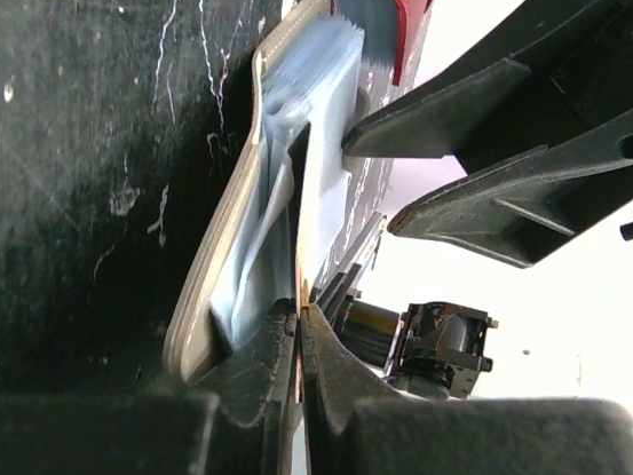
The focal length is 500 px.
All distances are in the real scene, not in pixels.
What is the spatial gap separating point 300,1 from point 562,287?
66.7cm

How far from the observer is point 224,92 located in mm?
137

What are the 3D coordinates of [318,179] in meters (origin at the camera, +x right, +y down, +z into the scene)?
(0.001, -0.019, 0.162)

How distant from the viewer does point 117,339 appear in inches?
4.55

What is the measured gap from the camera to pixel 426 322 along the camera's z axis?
1.548ft

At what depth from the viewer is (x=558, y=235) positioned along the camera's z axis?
0.205 meters

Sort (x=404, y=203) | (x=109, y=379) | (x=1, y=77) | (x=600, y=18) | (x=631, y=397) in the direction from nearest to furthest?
(x=1, y=77) → (x=109, y=379) → (x=600, y=18) → (x=631, y=397) → (x=404, y=203)

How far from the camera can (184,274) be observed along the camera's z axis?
5.60 inches

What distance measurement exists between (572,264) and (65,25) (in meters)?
0.744

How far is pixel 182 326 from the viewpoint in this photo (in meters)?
0.090

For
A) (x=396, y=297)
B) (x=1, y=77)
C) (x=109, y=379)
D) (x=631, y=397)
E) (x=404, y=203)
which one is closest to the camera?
(x=1, y=77)

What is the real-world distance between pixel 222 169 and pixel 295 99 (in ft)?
0.099

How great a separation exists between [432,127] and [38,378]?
156 mm

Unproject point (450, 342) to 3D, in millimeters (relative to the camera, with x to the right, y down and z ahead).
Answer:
(122, 96, 450)

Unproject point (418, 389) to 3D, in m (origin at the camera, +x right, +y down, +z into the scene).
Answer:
(0.092, 0.138, 0.446)

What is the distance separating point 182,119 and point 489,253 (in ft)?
0.436

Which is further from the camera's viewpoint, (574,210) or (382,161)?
(382,161)

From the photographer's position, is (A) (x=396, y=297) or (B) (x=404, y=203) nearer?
(B) (x=404, y=203)

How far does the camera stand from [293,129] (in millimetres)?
137

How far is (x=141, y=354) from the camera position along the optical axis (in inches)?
5.10

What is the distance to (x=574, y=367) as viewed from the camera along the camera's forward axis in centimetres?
44.8

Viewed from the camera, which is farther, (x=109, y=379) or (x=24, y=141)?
(x=109, y=379)
